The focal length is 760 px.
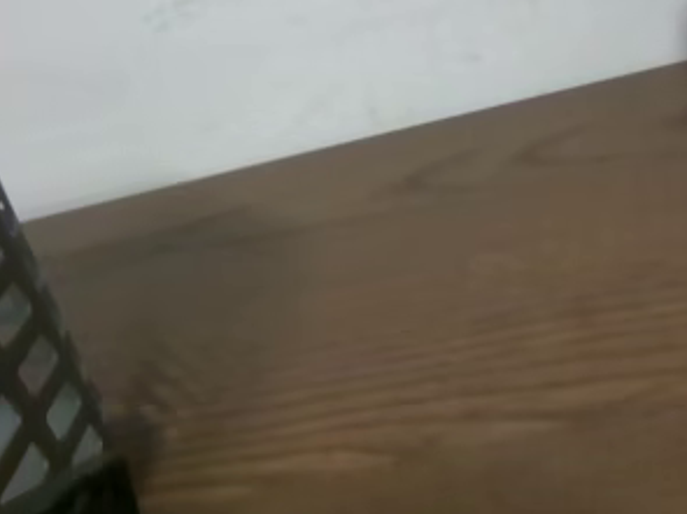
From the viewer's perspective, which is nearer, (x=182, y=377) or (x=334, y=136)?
(x=182, y=377)

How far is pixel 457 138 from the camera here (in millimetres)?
567

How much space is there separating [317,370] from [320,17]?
301mm

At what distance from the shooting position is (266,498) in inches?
13.19

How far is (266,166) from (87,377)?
1.108ft

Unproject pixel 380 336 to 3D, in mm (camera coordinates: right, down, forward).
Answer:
(21, 41, 399)

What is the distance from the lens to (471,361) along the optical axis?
36.1 centimetres

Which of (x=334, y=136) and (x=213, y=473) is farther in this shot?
(x=334, y=136)

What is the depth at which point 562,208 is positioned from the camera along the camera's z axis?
0.445 meters

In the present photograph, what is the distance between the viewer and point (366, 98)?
0.606m

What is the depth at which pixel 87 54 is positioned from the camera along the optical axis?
0.611 meters

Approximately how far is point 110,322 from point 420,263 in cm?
19.7

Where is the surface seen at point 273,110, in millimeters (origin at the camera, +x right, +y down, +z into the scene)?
(-52, -117, 619)

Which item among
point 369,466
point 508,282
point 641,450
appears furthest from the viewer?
point 508,282

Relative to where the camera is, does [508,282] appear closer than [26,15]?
Yes

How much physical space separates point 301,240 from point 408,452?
0.215 meters

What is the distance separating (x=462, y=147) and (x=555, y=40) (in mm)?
116

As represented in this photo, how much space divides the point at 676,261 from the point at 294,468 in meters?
0.213

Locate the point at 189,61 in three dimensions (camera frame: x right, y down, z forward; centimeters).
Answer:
(-11.4, -15.0, 60.5)

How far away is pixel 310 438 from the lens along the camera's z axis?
1.164 ft

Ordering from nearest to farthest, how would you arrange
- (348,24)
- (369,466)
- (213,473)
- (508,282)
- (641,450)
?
(641,450), (369,466), (213,473), (508,282), (348,24)

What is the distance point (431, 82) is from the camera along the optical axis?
593mm

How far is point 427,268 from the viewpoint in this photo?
43.7 cm
